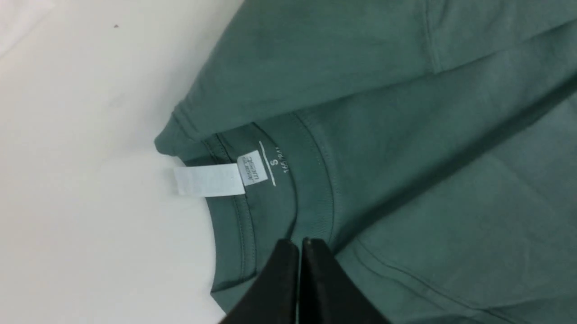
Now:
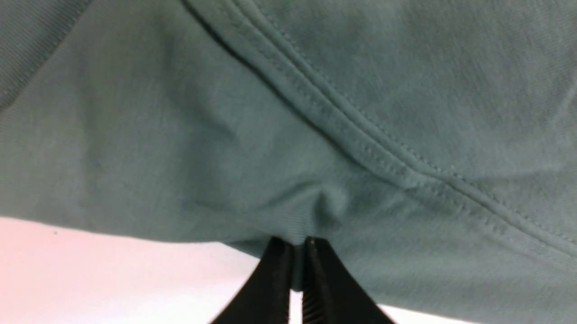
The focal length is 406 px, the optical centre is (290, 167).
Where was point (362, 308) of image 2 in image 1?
on the gripper
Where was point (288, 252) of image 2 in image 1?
on the gripper
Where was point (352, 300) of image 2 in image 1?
on the gripper
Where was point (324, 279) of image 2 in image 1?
on the gripper
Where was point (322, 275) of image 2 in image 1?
on the gripper
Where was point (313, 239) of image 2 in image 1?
on the gripper
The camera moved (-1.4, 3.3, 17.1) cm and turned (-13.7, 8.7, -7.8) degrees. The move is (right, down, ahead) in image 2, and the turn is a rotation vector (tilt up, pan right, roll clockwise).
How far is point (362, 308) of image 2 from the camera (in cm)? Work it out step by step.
In image 1: it moves with the camera, so can't triangulate
Depth: about 7.9 cm
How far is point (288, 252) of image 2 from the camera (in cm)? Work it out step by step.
In image 1: it moves with the camera, so can't triangulate
Depth: about 10.5 cm
